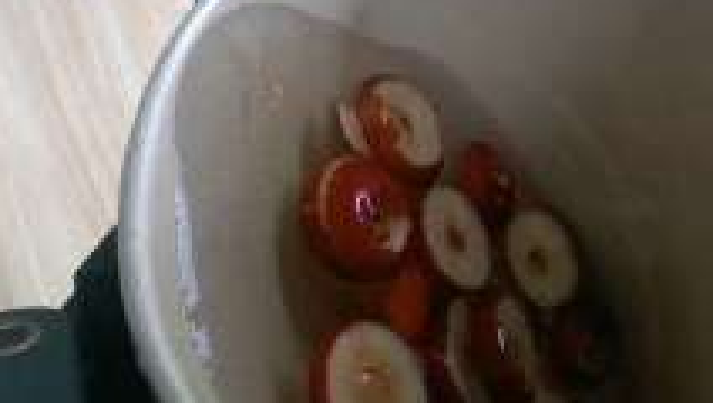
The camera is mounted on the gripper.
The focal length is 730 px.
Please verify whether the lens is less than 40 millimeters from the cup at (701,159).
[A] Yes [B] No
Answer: B
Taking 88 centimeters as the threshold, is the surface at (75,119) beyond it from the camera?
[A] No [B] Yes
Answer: A
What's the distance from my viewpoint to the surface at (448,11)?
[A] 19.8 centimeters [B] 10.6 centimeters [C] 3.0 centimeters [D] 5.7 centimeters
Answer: B
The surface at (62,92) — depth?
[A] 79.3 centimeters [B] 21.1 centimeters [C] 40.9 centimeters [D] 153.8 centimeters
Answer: C
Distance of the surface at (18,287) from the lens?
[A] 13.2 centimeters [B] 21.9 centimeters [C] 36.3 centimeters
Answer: C
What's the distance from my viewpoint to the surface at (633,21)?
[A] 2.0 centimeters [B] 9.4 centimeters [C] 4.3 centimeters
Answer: B
